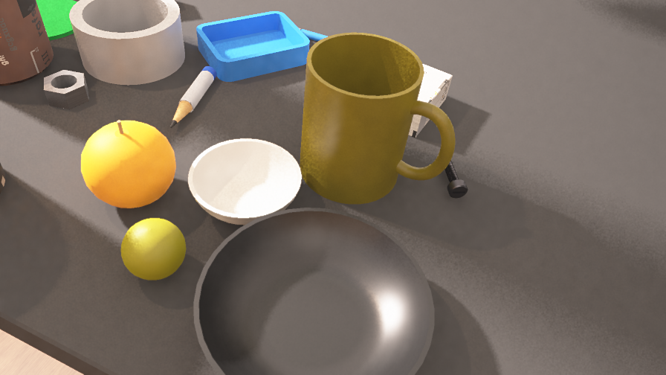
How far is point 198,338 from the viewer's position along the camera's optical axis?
283 mm

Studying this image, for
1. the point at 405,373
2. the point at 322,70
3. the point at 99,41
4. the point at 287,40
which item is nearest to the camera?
the point at 405,373

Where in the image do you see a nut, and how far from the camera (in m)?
[68, 94], 0.444 m

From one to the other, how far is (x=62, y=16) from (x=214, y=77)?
197mm

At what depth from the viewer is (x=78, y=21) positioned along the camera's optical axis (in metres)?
0.463

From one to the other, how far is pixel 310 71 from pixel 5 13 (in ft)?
0.893

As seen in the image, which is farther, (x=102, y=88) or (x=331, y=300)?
(x=102, y=88)

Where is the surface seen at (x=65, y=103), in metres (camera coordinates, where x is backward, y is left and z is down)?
(-0.447, 0.231, -0.073)

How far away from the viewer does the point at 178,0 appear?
1.985 feet

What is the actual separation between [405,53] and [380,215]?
0.123 meters

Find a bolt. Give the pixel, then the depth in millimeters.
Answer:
[455,184], 412 millimeters

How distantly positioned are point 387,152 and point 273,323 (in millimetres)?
143

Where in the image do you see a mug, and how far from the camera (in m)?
(360, 126), 0.350 m

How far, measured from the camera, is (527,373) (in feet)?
1.053

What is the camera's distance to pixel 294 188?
0.373 metres

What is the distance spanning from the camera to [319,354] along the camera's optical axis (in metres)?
0.312

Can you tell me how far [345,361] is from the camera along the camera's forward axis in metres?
0.311

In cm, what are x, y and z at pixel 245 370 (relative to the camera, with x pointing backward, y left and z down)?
(-29.1, 4.9, 10.3)

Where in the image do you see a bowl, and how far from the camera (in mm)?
(244, 180), 407 mm

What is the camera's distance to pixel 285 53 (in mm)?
514
